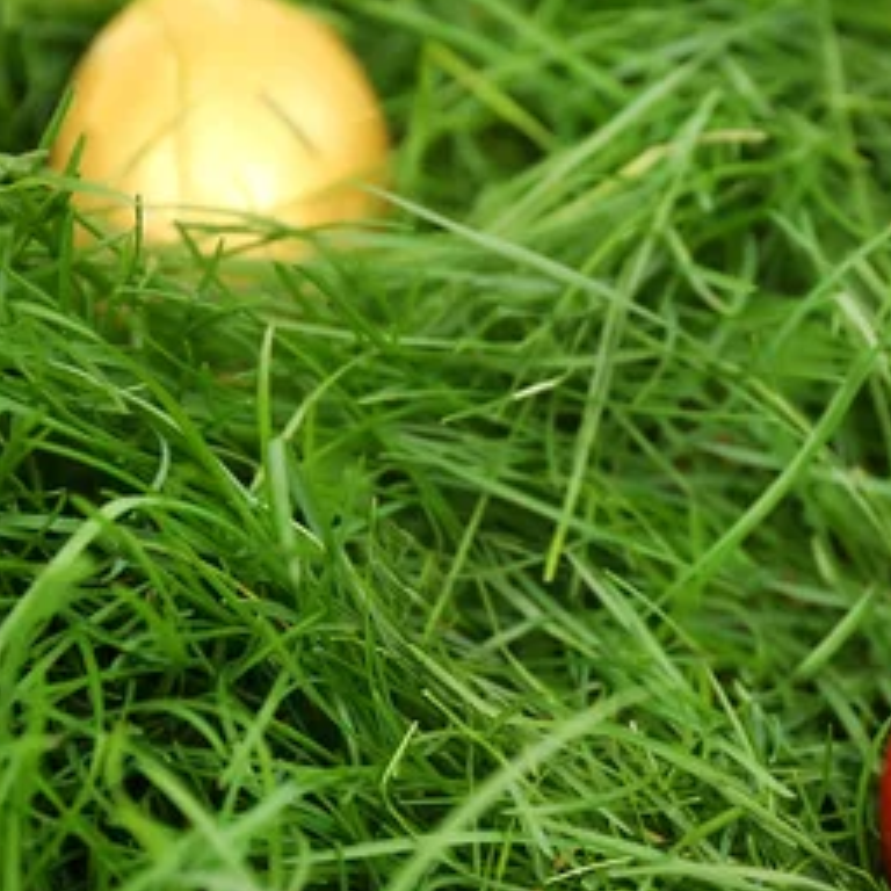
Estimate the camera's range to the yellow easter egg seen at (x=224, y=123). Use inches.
About 15.2 inches
